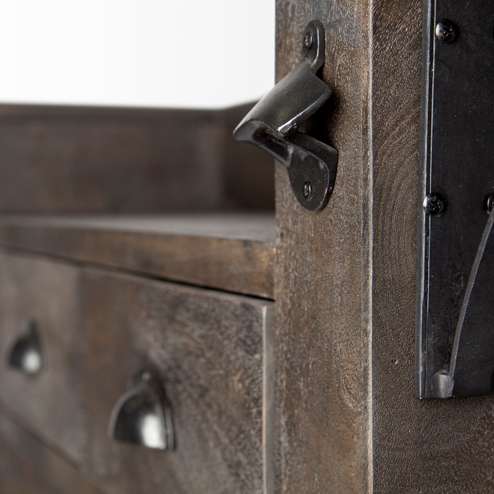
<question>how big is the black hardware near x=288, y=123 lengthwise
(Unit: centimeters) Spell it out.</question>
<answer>Eight centimetres</answer>
